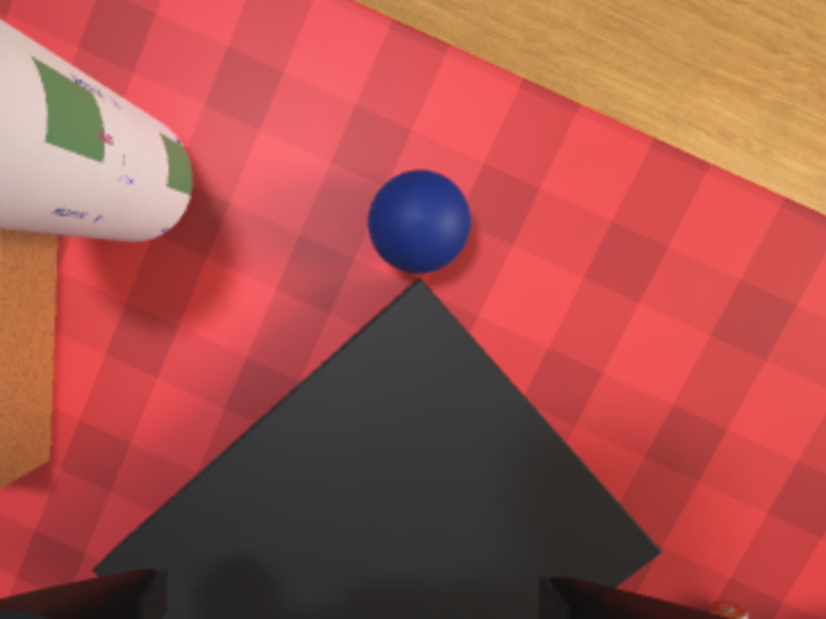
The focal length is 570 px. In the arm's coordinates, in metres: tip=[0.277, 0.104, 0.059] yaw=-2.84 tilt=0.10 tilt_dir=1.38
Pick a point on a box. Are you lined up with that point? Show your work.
Box: pixel (385, 508)
Where the gripper would land: (362, 502)
Error right in the image ≈ 0.010 m
Error up in the image ≈ -0.002 m
Image right, in the arm's axes = (cos(yaw), sin(yaw)) = (cos(-2.84), sin(-2.84)) = (-0.955, -0.297)
Image up, in the arm's axes = (-sin(yaw), cos(yaw)) = (0.297, -0.955)
Move = error right × image right + error up × image up = 0.010 × (-0.955, -0.297) + (-0.002) × (0.297, -0.955) = (-0.010, -0.001) m
Goal = tip + move = (0.277, 0.104) + (-0.010, -0.001) = (0.267, 0.103) m
Distance to move = √((-0.010)² + (-0.001)²) = 0.010 m
Lined up (within 0.02 m)? 0.010 < 0.02, so yes
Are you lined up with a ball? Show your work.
Ball: pixel (419, 221)
Where the gripper would land: (362, 502)
Error right in the image ≈ 0.018 m
Error up in the image ≈ 0.113 m
Image right, in the arm's axes = (cos(yaw), sin(yaw)) = (cos(-2.84), sin(-2.84)) = (-0.955, -0.297)
Image up, in the arm's axes = (-sin(yaw), cos(yaw)) = (0.297, -0.955)
Move = error right × image right + error up × image up = 0.018 × (-0.955, -0.297) + 0.113 × (0.297, -0.955) = (0.016, -0.113) m
Goal = tip + move = (0.277, 0.104) + (0.016, -0.113) = (0.293, -0.009) m
Distance to move = √(0.016² + (-0.113)²) = 0.114 m
Lined up (within 0.02 m)? 0.114 ≥ 0.02, so no
